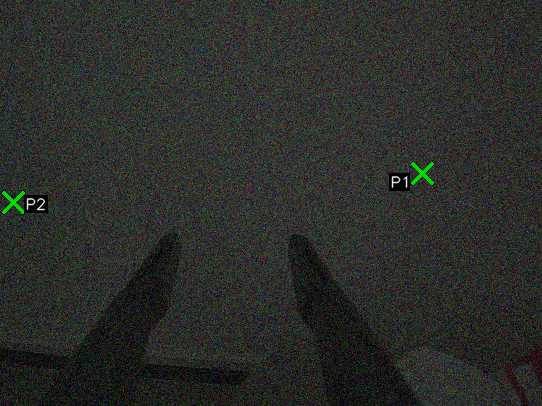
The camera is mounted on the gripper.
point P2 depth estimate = 38.2 cm
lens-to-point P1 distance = 45.3 cm
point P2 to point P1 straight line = 63.8 cm
